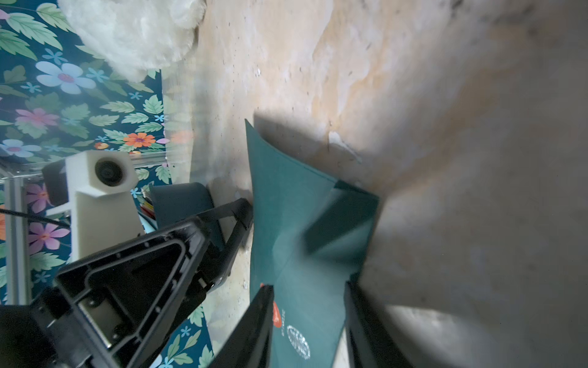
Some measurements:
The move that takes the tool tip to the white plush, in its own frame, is 5.7 inches to the left, 4.5 inches up and 6.0 inches forward.
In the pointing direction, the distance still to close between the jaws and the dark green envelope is 0.7 inches.
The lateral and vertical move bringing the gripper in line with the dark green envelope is 0.2 inches to the right and 1.2 inches up.
